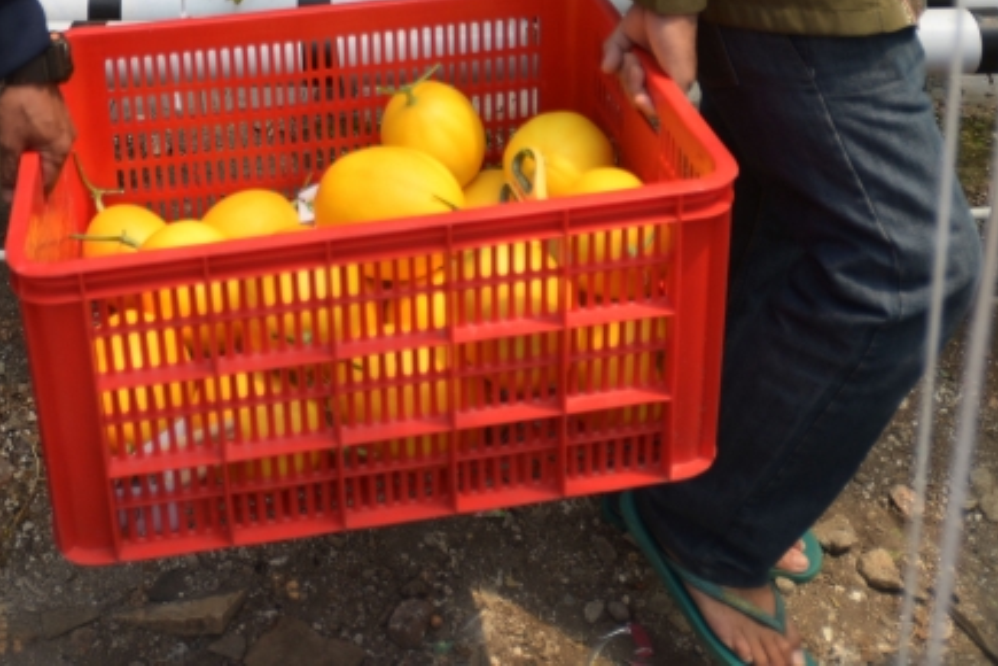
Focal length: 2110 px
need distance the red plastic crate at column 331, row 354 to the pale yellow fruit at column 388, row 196 It's about 0.21m.
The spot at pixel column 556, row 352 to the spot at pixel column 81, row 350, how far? Just about 0.42m.
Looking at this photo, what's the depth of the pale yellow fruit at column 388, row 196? Maybe 1.99m.
